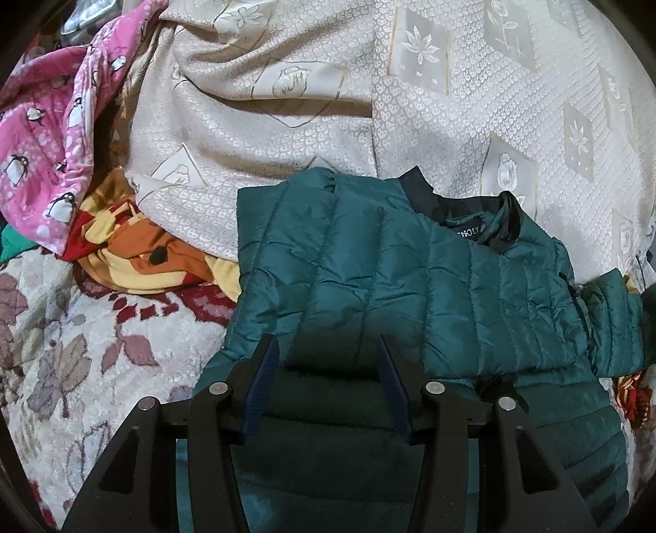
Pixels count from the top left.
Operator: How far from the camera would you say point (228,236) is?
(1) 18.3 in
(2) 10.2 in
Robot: (2) 10.2 in
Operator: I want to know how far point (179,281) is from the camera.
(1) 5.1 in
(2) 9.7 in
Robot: (2) 9.7 in
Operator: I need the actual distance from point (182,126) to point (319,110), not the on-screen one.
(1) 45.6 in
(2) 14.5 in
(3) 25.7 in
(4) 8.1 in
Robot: (4) 8.1 in
